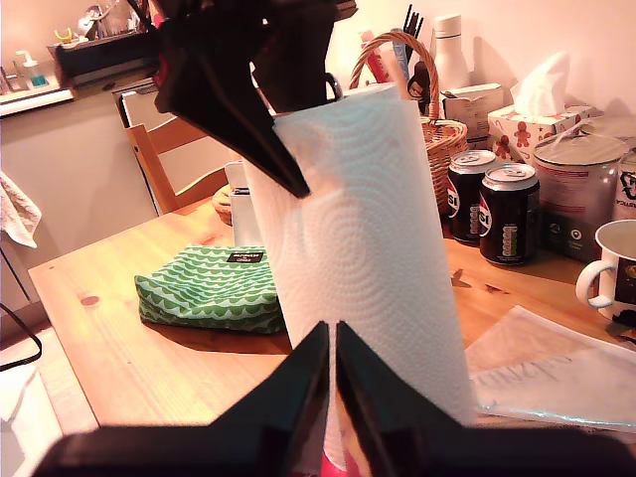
What distance separates pixel (197, 88) from the camera?
A: 42.2 centimeters B: 11.3 centimeters C: 21.9 centimeters D: 81.6 centimeters
Answer: C
Please tell me the depth of pixel (464, 55) as seen from the camera.
A: 79.6 centimeters B: 50.2 centimeters C: 200.6 centimeters D: 126.4 centimeters
Answer: A
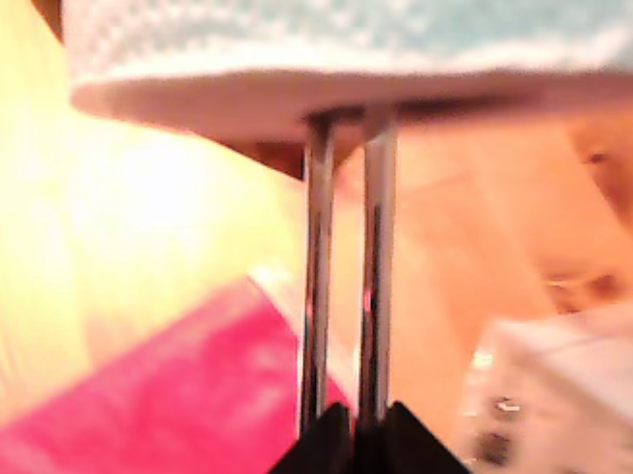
What distance separates pixel (303, 157) from the camera?
A: 91.4 centimeters B: 40.7 centimeters C: 136.9 centimeters D: 61.0 centimeters
Answer: B
Please tell me the depth of pixel (43, 162) as seen from the camera.
A: 40.8 centimeters B: 20.0 centimeters
Answer: A
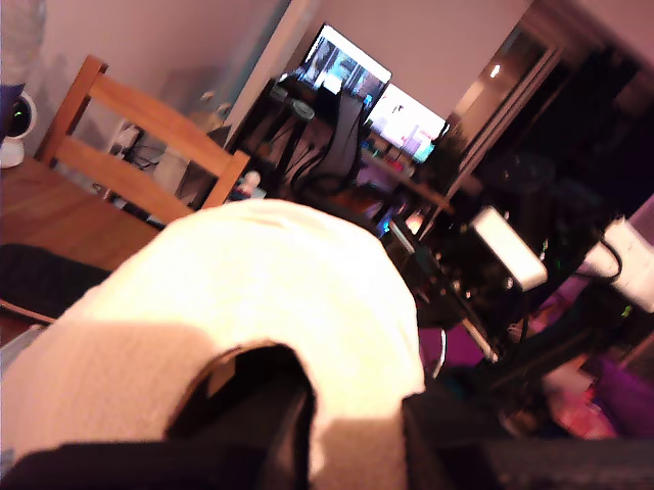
What distance separates pixel (95, 247) from the camera?
A: 67.9 centimeters B: 140.1 centimeters
Answer: A
Please tell me the depth of pixel (174, 47) as seen from the camera.
A: 138.4 centimeters B: 63.5 centimeters
Answer: A
